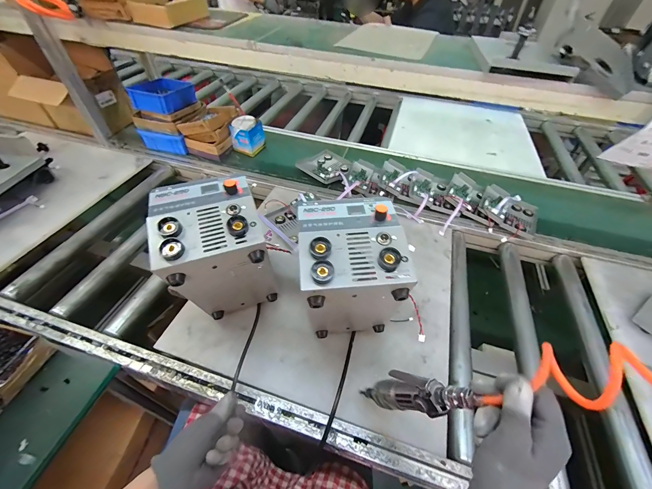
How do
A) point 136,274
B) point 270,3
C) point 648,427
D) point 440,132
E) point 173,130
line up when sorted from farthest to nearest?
point 270,3 > point 440,132 > point 173,130 > point 136,274 > point 648,427

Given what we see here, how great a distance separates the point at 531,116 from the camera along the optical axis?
1431 mm

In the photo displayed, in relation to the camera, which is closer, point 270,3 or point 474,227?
point 474,227

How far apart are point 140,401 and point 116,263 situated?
0.351 metres

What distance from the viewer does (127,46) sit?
81.2cm

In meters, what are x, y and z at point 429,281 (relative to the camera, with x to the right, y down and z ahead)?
(0.263, 0.095, 0.710)

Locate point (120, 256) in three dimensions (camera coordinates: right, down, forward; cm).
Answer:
(-55.4, 3.2, 75.3)

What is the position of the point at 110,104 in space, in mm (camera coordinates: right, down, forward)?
(-862, -562, 1116)

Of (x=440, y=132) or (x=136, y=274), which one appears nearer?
(x=136, y=274)

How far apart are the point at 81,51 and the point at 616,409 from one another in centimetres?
166.7

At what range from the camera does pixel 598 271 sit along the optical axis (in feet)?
2.501

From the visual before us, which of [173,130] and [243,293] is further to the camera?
[173,130]

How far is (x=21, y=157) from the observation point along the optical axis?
33.51 inches

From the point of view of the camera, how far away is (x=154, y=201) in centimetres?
44.7

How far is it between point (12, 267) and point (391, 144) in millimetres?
1278

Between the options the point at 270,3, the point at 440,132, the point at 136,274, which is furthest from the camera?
the point at 270,3

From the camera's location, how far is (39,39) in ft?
2.699

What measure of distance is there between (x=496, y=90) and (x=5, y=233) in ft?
4.175

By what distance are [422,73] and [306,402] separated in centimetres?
74.3

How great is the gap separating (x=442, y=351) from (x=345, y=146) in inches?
33.67

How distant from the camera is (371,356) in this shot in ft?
1.955

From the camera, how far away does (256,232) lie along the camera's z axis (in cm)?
42.0

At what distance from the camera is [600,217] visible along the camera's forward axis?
0.941m
